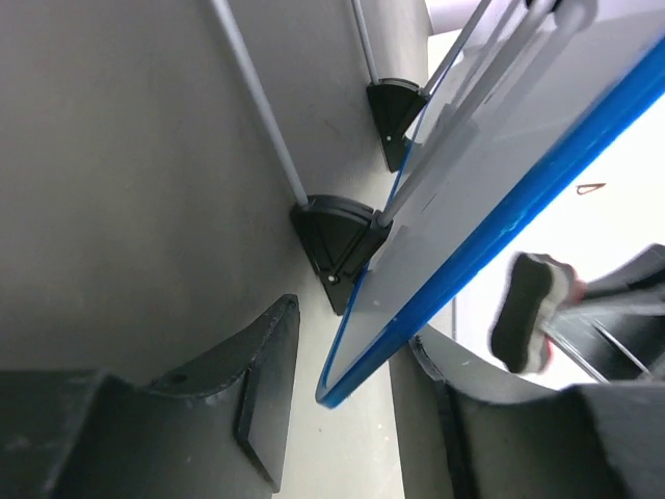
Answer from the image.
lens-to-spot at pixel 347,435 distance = 9.0 inches
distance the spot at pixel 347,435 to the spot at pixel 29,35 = 8.7 inches
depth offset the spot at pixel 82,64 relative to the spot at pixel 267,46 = -2.9 inches
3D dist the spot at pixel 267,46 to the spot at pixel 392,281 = 4.3 inches
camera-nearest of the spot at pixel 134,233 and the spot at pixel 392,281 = the spot at pixel 134,233
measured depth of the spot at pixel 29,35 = 3.2 inches
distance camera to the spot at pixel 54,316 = 3.3 inches
